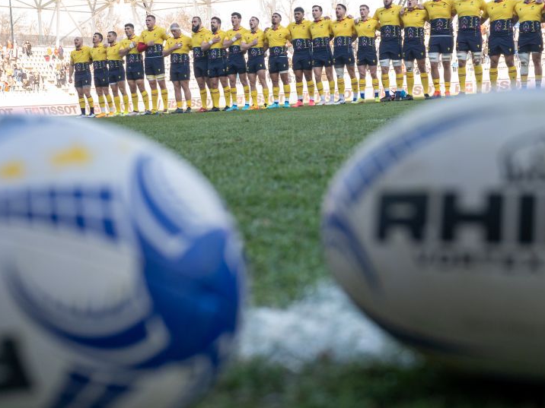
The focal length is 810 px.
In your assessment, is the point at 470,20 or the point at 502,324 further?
the point at 470,20

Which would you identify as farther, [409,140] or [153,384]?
[409,140]

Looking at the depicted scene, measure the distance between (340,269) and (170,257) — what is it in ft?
1.64

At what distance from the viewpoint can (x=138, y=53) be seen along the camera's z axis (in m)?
18.5

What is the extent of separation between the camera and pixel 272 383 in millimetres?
1854

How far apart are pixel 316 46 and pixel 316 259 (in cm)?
1489

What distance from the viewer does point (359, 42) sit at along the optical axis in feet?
54.6

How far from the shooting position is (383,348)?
2.05m

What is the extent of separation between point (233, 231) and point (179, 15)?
52.1 meters

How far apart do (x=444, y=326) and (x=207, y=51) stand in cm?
1651

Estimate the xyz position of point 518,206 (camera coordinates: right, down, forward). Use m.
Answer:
(0.46, 0.00, 1.49)

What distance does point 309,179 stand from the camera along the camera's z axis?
4.80 metres

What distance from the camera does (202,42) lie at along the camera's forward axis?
57.8ft

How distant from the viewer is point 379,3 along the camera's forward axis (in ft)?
125

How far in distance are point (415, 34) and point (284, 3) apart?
35.3 meters

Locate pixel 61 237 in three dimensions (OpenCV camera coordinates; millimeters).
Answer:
(-355, 56, 1374)

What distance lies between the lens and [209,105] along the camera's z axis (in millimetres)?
20698

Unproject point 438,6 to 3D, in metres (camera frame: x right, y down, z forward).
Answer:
(3.12, -3.71, 14.98)

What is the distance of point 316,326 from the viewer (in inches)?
87.4

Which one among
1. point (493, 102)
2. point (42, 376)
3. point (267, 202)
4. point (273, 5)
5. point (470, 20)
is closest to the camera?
point (42, 376)

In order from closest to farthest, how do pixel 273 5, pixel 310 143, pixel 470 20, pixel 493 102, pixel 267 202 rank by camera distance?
1. pixel 493 102
2. pixel 267 202
3. pixel 310 143
4. pixel 470 20
5. pixel 273 5

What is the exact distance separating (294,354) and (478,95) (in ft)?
2.56

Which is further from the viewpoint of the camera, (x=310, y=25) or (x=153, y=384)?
(x=310, y=25)
